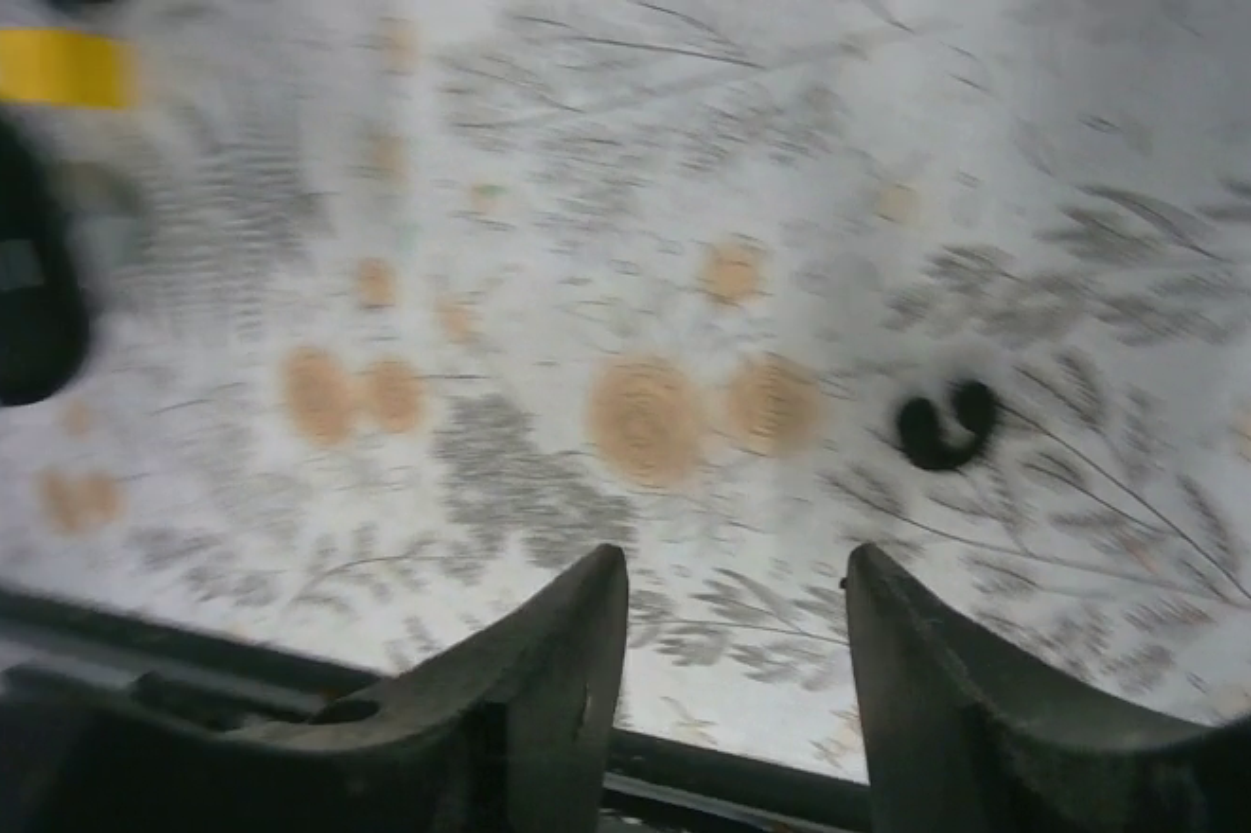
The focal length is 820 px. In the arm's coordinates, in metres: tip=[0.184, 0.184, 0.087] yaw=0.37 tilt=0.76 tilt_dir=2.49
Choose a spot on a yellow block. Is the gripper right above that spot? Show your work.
Yellow block: pixel (61, 67)
Going straight down, the gripper lands at: (876, 463)
Offset right in the image ≈ -0.300 m
Offset up in the image ≈ 0.124 m
Image right, in the arm's axes = (cos(yaw), sin(yaw)) = (cos(0.37), sin(0.37)) = (0.932, 0.362)
Image up, in the arm's axes = (-sin(yaw), cos(yaw)) = (-0.362, 0.932)
Move = offset right · image right + offset up · image up = -0.300 · (0.932, 0.362) + 0.124 · (-0.362, 0.932) = (-0.324, 0.007) m
Goal = tip + move = (0.184, 0.184) + (-0.324, 0.007) = (-0.140, 0.191) m
Length of the move = √((-0.324)² + 0.007²) = 0.324 m
Lined up (within 0.02 m)? 0.324 ≥ 0.02, so no
